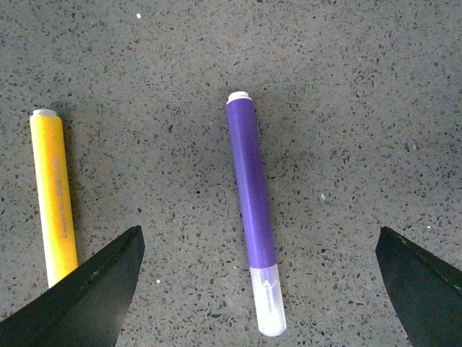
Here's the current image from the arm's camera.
Operator: distance left right from fingers to the purple pen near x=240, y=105?
Robot: Just about 0.4 cm to the left.
Operator: How far should the end effector advance along its axis to be level with the purple pen?
Robot: Roughly 7.9 cm.
Operator: Vertical misalignment, gripper frame, to the purple pen: how much and which way?
Robot: That's 2.5 cm up, gripper frame.
